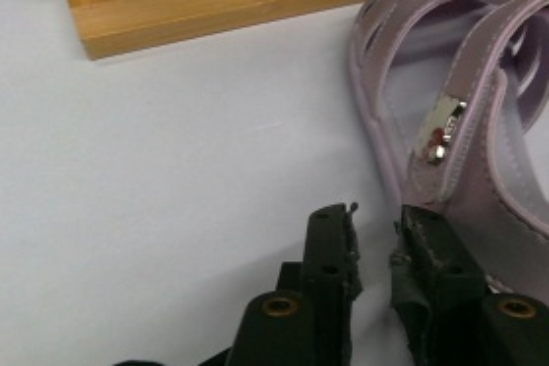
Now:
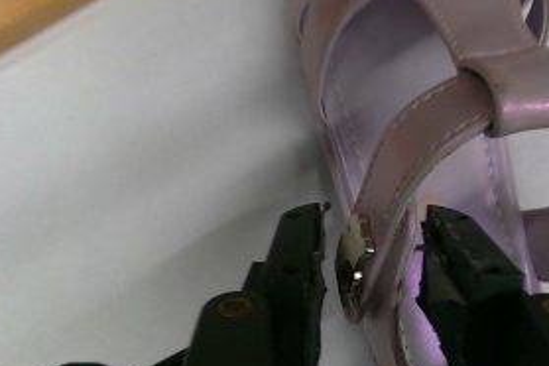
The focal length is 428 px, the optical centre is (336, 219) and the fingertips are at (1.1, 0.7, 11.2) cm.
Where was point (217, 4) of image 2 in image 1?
[290, 52]
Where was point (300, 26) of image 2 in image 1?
[364, 51]
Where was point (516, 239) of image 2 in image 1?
out of view
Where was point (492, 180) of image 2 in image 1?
[520, 175]
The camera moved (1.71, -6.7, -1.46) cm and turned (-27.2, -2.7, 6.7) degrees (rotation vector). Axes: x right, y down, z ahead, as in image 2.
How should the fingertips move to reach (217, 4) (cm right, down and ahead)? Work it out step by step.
Match in image 1: (290, 52)
Lens distortion: small
Without the rotation = (290, 52) rotated by (27.2, 2.7, -6.7) degrees = (255, -252)
Parallax in y = -252 - 4 = -256 px
Pixels from centre = -252 - 219 = -471 px
Depth = (focal length * move down - pixels from centre * move ahead) / parallax = (428 * (-6.7) - (-471) * (-1.46)) / (-256) = (-2867.6 - 687.66) / (-256) = -3555.26 / (-256) = 13.9 cm
Right of the camera = (x - centre x) * depth / focal length = (217 - 336) * 13.9 / 428 = -3.9 cm
Down from the camera = (y - centre y) * depth / focal length = (4 - 219) * 13.9 / 428 = -7.0 cm
From the fingertips = (right, down, depth) - fingertips = (-3.9, -7.0, 13.9) - (1.1, 0.7, 11.2) = (-5.0, -7.7, 2.7) cm
Would closing now pinch that exact spot? no
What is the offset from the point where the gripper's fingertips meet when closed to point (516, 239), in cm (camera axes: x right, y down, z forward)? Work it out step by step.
Match in image 1: out of view, so can't triangulate
Estimated depth ~ 12.8 cm
Right of the camera = (x - centre x) * depth / focal length = (516 - 336) * 12.8 / 428 = 5.4 cm
Down from the camera = (y - centre y) * depth / focal length = (239 - 219) * 12.8 / 428 = 0.6 cm
From the fingertips = (right, down, depth) - fingertips = (5.4, 0.6, 12.8) - (1.1, 0.7, 11.2) = (4.3, -0.1, 1.6) cm
Would closing now pinch that exact spot? no
